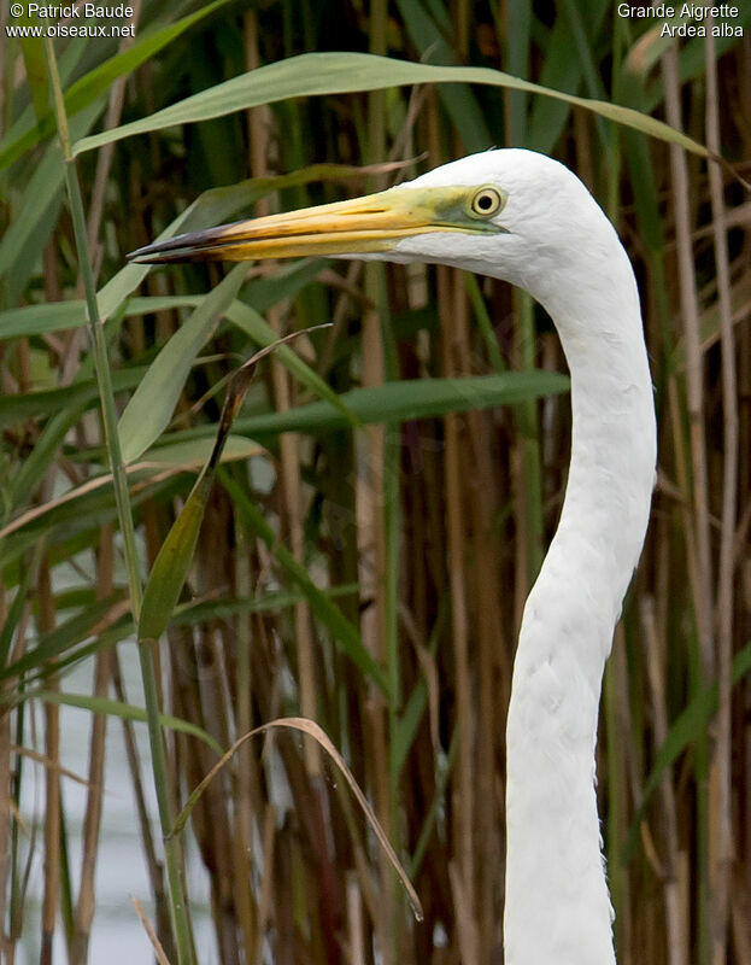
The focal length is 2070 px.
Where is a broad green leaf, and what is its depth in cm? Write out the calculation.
Pixel: (348, 82)
Opposite edges: (74, 145), (705, 150)
Span in pixels = √((705 - 74)² + (150 - 145)²) = 631 px
True span ≈ 27.0 cm
Distance from the camera = focal length × true span / span in pixels = 2070 × 27.0 / 631 = 88.6 cm
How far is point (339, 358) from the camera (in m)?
1.156
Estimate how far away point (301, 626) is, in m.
1.173
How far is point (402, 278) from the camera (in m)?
1.164
